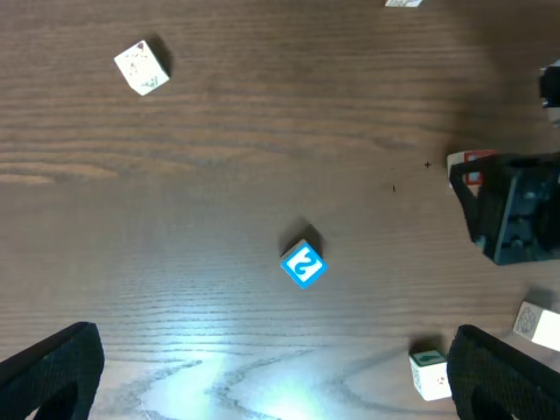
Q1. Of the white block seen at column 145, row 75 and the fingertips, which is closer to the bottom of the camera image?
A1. the fingertips

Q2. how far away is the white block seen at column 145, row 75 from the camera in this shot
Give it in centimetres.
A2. 32.0 cm

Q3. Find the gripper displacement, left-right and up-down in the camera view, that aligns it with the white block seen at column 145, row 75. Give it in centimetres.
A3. left by 10.7 cm and up by 3.4 cm

